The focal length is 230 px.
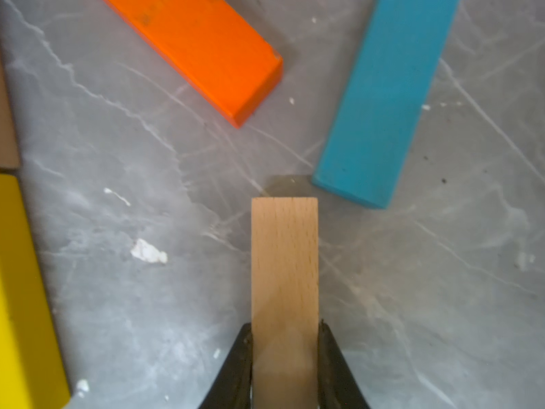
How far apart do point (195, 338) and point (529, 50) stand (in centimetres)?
19.1

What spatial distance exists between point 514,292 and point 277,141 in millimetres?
124

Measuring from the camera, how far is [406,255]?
9.9 cm

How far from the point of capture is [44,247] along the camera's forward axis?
0.101 m

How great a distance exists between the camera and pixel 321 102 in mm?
102

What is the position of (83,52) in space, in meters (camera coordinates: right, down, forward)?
(-0.081, -0.061, 0.102)

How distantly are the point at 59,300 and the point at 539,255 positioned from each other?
21.1 centimetres

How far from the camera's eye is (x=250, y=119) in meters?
0.102

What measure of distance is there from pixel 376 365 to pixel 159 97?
0.145 metres

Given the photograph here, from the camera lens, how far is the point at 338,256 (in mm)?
100

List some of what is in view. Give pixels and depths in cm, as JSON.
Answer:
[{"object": "loose tan block", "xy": [284, 261], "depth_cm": 8.2}]

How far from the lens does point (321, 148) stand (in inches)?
3.98

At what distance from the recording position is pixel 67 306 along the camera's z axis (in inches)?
3.94

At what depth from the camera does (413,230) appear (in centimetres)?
10.0

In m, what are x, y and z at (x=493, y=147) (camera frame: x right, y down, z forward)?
(0.100, -0.024, 0.099)
